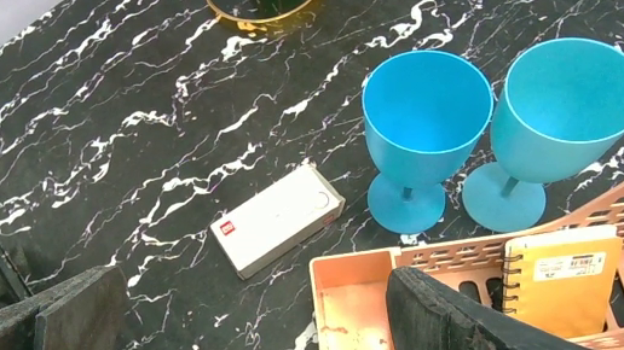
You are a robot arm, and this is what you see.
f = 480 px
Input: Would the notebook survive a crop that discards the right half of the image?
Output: No.
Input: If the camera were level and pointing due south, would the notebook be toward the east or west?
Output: West.
